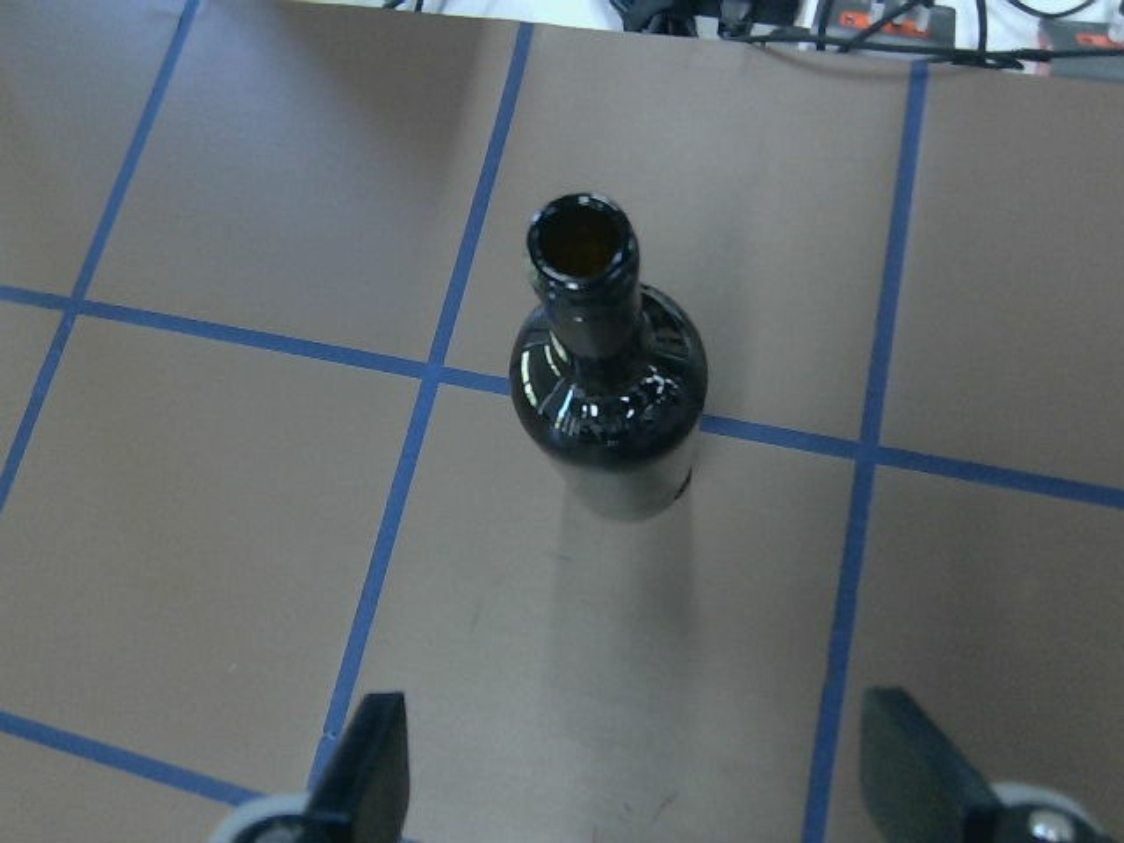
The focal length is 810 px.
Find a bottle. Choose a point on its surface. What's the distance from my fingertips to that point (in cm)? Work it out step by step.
Where the fingertips would meet: at (629, 716), depth ≈ 16.0 cm
Bottle: at (606, 376), depth ≈ 24.6 cm
Forward = object depth - fingertip depth = 24.6 - 16.0 = 8.6 cm
Right of the fingertips ≈ -0.1 cm
Down from the fingertips ≈ -7.2 cm
Total distance = √(forward² + right² + down²) = √(8.6² + (-0.1)² + (-7.2)²) = 11.2 cm
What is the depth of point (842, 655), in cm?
39.7
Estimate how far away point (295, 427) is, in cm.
46.5
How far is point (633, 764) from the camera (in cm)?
39.6
